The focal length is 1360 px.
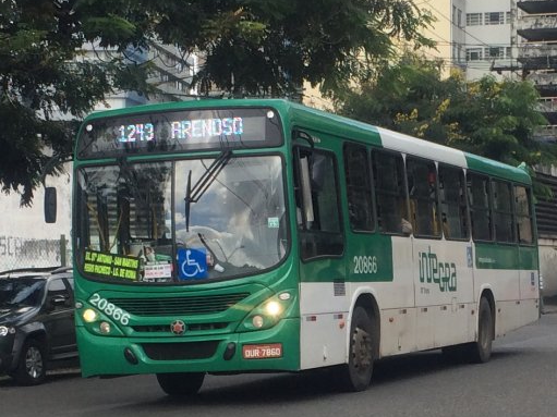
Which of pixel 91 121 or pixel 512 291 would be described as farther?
pixel 512 291

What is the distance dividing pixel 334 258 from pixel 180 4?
3.88 m

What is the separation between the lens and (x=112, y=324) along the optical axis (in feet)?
45.1

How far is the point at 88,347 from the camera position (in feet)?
45.4

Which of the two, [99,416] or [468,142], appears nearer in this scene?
[99,416]

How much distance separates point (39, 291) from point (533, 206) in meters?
9.35

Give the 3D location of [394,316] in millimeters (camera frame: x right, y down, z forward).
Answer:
(1380, 1289, 16222)

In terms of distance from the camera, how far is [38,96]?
799 inches

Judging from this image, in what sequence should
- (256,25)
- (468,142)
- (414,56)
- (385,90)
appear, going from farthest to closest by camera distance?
(468,142) > (414,56) > (385,90) > (256,25)

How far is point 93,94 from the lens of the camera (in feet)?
68.5

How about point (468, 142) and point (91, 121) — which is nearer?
point (91, 121)

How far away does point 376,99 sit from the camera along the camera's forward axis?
40465 millimetres

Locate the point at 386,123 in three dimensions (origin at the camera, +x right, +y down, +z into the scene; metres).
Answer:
(3.22, -2.54, 40.55)

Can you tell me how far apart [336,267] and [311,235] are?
2.46 ft

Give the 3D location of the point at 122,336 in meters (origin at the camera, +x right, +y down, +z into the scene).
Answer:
(-1.57, 1.29, 13.67)

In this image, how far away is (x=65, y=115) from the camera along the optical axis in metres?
22.8

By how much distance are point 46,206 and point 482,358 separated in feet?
24.1

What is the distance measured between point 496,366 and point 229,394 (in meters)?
5.29

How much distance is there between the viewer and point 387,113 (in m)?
40.8

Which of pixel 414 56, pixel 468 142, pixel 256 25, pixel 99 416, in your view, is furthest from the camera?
pixel 468 142

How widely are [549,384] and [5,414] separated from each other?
6051 mm

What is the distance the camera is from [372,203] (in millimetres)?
15738

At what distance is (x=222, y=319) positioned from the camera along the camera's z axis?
13304 mm
